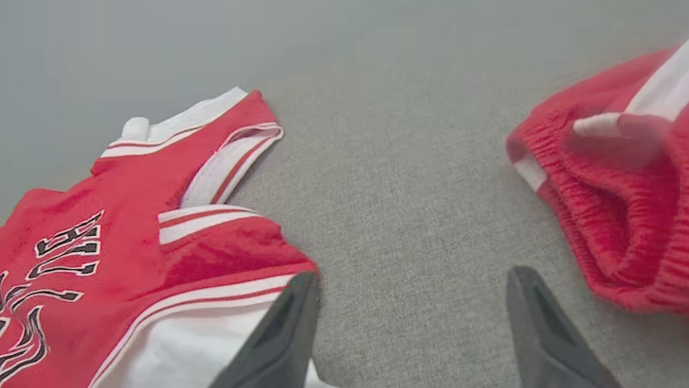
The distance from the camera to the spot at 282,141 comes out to 13.4 inches.
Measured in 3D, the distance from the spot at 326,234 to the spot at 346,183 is 1.5 inches.
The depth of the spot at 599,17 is 11.6 inches.
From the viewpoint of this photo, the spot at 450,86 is 11.9 inches away.
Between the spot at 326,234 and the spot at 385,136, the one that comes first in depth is the spot at 326,234.
